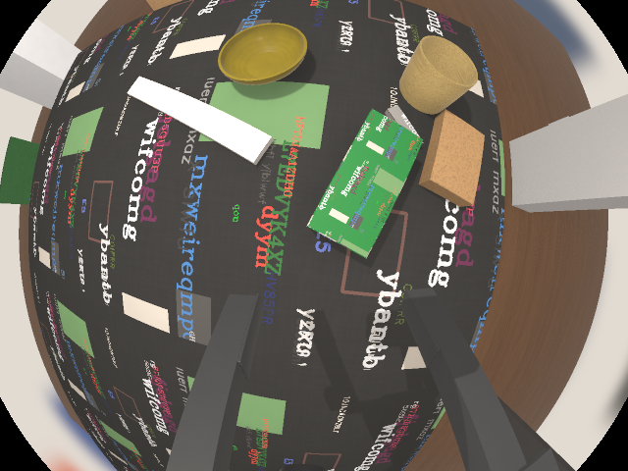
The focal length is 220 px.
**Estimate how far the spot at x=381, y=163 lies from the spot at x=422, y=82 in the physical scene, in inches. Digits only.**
4.2

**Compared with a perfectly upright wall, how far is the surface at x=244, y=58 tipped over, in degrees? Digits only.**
58

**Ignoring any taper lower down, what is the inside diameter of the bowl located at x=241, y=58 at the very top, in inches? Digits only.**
3.7

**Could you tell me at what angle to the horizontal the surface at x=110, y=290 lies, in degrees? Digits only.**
0

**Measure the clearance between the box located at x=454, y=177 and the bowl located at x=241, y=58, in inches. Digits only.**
6.4

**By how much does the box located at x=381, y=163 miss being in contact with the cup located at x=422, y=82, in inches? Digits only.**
2.3

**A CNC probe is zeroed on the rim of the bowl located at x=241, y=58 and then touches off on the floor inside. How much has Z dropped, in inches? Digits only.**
1.2

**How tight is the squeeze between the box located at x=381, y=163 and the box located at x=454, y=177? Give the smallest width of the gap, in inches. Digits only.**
0.9

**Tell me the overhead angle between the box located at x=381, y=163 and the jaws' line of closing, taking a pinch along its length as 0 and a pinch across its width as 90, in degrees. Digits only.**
61

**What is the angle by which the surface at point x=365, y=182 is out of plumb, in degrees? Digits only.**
90

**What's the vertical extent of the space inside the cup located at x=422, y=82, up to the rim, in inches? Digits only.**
2.6

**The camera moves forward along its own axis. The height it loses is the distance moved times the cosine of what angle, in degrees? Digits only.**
2

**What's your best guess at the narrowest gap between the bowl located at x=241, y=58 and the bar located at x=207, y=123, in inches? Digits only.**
1.4

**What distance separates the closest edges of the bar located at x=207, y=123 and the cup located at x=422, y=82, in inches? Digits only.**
6.3

